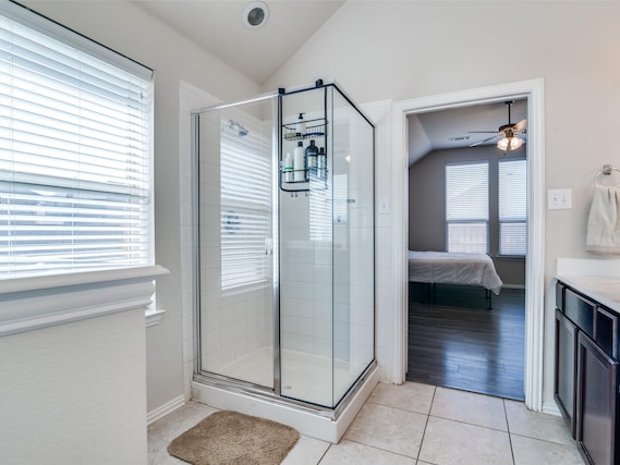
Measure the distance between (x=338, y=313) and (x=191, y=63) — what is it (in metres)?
2.03

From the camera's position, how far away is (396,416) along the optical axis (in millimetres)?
1968

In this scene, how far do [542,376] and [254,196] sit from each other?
2.39 metres

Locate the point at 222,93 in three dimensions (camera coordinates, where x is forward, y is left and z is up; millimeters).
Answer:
(2500, 669, 1078)

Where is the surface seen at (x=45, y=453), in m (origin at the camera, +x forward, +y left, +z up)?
(0.59, 0.47, -0.39)

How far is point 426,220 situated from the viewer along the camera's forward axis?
22.1ft

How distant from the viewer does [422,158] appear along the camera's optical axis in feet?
22.1

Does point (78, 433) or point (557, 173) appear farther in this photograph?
point (557, 173)

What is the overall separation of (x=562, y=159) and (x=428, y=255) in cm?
342

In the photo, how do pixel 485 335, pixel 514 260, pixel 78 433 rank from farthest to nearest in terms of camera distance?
pixel 514 260 → pixel 485 335 → pixel 78 433

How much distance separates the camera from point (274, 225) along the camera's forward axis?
2.13 meters

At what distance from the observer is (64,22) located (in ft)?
5.10

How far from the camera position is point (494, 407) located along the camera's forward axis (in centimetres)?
204

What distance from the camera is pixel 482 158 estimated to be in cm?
619

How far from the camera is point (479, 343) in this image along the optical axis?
3.12 metres

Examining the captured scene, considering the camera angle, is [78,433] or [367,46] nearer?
[78,433]

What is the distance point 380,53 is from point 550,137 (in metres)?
1.32

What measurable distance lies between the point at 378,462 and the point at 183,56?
2.67 m

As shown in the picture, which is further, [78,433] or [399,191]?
[399,191]

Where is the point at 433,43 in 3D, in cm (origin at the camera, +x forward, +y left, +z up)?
(225, -88, 135)

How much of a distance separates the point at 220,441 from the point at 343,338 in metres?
1.00

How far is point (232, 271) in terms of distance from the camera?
257cm

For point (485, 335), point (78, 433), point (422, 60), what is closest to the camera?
point (78, 433)
